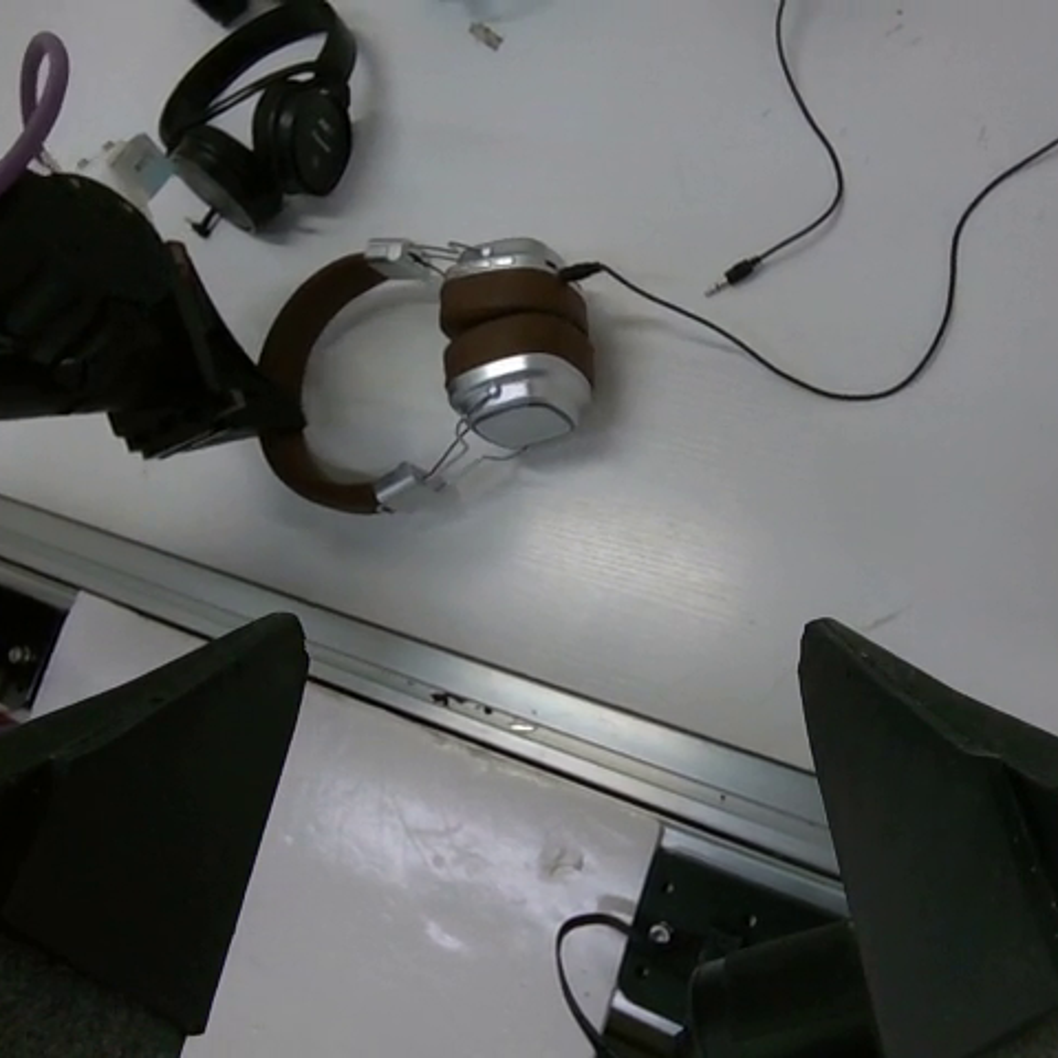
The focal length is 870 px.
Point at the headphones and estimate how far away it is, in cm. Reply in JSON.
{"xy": [300, 155], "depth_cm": 53.1}
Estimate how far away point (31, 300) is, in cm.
32.4
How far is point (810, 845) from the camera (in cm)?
40.0
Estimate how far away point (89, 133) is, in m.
0.67
